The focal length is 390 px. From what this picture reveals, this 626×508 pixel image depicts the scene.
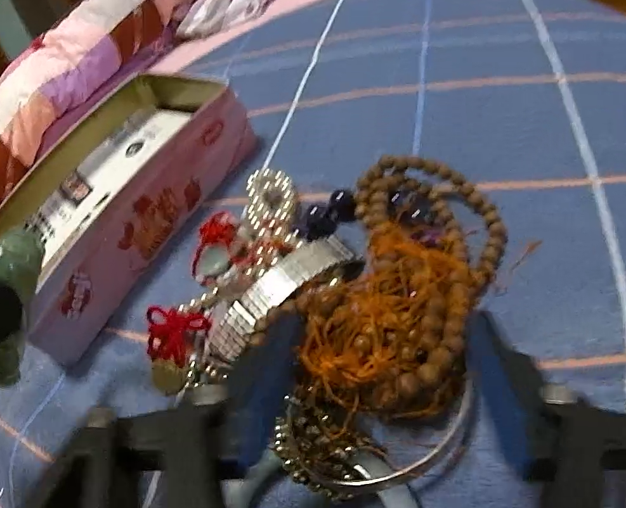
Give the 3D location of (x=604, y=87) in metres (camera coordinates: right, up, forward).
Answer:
(0.172, 0.099, 0.168)

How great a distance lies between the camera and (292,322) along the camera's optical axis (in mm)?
111

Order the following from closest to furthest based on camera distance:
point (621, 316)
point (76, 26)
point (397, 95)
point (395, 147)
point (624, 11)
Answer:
point (621, 316)
point (395, 147)
point (397, 95)
point (76, 26)
point (624, 11)

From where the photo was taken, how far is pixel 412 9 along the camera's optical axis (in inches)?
11.24

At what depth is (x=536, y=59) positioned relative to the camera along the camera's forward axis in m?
0.20

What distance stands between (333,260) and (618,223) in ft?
0.41

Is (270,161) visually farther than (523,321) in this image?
Yes

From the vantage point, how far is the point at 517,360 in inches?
3.36

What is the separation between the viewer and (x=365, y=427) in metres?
0.13

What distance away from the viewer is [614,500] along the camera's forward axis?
0.08m

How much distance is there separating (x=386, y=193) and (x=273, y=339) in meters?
0.09

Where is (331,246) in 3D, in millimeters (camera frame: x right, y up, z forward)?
(8, 3, 163)

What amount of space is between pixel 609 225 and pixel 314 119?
0.18 m

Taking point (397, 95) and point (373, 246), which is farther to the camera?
point (397, 95)

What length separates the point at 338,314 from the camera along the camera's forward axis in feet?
0.39

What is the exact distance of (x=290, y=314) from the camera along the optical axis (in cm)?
11.4

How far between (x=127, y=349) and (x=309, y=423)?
0.12m

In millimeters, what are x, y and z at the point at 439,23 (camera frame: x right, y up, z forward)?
(96, 186, 260)

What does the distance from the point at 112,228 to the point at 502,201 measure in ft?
0.64

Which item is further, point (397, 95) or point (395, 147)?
point (397, 95)

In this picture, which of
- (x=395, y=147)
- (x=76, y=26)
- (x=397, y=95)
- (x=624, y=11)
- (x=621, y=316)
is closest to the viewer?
(x=621, y=316)

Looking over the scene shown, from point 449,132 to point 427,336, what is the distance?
13.1cm

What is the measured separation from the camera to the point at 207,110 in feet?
0.67
